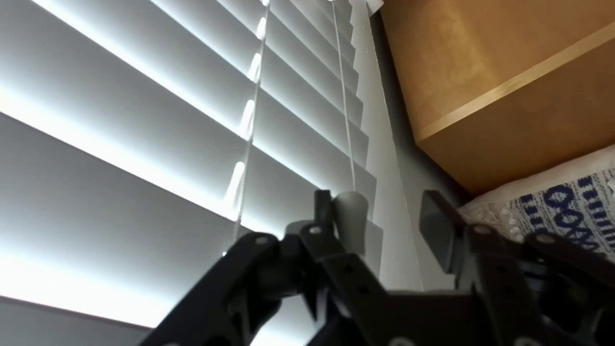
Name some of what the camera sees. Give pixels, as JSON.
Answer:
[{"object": "thin cord", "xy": [343, 87]}]

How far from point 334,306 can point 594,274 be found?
7.5 cm

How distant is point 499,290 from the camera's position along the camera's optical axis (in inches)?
3.43

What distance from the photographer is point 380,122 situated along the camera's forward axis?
43.2cm

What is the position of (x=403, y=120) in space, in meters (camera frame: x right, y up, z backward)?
(0.167, 0.096, -0.625)

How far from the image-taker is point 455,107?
0.558 metres

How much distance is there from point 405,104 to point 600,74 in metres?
0.271

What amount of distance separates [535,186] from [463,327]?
0.608m

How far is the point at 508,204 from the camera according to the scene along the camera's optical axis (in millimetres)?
598

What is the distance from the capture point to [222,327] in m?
0.083

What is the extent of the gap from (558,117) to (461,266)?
0.526 meters

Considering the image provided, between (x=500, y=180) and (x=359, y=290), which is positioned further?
(x=500, y=180)

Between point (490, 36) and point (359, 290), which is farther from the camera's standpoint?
point (490, 36)

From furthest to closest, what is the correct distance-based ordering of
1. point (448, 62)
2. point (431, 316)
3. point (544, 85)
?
point (448, 62)
point (544, 85)
point (431, 316)

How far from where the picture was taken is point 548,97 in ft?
1.646

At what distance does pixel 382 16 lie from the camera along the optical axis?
2.611 ft

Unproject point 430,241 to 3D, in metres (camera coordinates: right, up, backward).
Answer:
(0.053, -0.029, -0.154)

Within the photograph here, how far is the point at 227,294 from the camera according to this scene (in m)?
0.092
